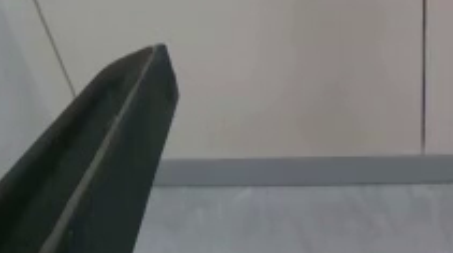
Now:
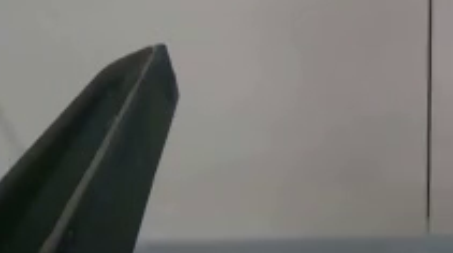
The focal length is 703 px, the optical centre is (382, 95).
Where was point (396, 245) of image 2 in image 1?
[394, 173]
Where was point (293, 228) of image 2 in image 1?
[303, 146]
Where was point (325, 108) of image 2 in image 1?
[334, 29]
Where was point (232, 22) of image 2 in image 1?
out of view
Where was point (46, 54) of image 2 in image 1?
out of view
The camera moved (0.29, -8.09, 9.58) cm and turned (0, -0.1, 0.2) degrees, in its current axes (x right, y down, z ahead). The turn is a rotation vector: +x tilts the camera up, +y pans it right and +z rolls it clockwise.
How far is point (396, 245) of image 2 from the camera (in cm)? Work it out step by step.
Same point in image 1: (394, 173)
Lens distortion: small
Without the rotation = (394, 173) rotated by (0, 0.1, -0.2) degrees = (395, 173)
Shift in y = 173 - 245 = -72 px
Pixels from centre = 173 - 95 = 78 px
Depth = (focal length × move down - pixels from centre × move ahead) / shift = (703 × (-8.09) - 78 × 9.58) / (-72) = (-5687.27 - 747.24) / (-72) = -6434.51 / (-72) = 89.4 cm
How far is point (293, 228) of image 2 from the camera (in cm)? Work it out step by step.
Same point in image 1: (303, 146)
Lens distortion: small
Without the rotation = (303, 146) rotated by (0, 0.1, -0.2) degrees = (304, 146)
Shift in y = 146 - 228 = -82 px
Pixels from centre = 146 - 95 = 51 px
Depth = (focal length × move down - pixels from centre × move ahead) / shift = (703 × (-8.09) - 51 × 9.58) / (-82) = (-5687.27 - 488.58) / (-82) = -6175.85 / (-82) = 75.3 cm
